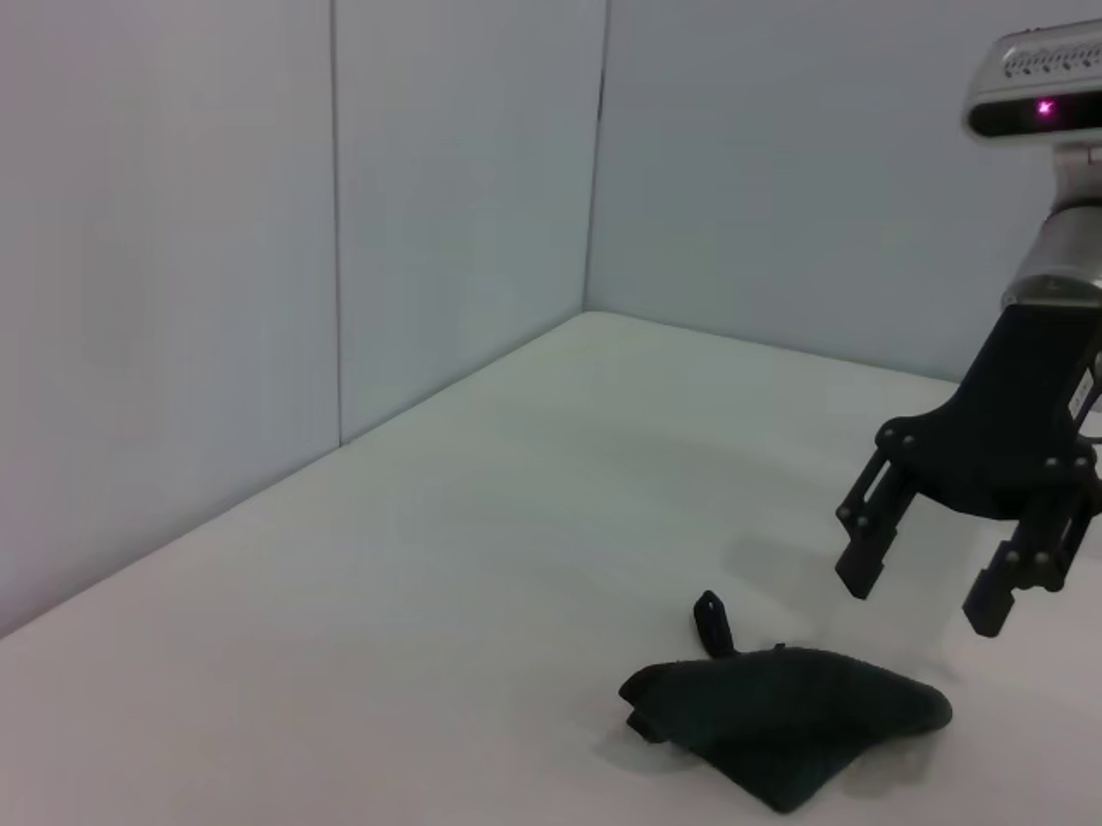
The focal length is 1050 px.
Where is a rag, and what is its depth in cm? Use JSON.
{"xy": [786, 718], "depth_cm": 42.8}
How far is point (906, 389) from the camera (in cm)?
89.6
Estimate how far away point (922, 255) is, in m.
0.878
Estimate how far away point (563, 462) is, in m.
0.716
